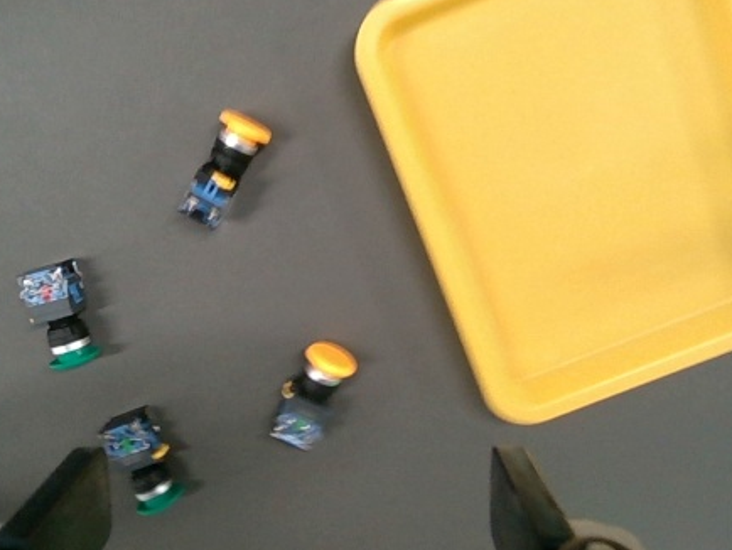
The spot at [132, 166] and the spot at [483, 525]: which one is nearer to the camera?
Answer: the spot at [132, 166]
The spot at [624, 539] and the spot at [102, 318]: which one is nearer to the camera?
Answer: the spot at [102, 318]
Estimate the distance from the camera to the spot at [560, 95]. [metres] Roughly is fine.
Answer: 0.48 meters
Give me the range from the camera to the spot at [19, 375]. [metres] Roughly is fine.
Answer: 0.51 meters
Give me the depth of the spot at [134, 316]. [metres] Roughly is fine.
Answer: 0.51 meters
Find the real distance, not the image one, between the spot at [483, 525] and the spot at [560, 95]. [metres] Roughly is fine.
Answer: 0.36 meters
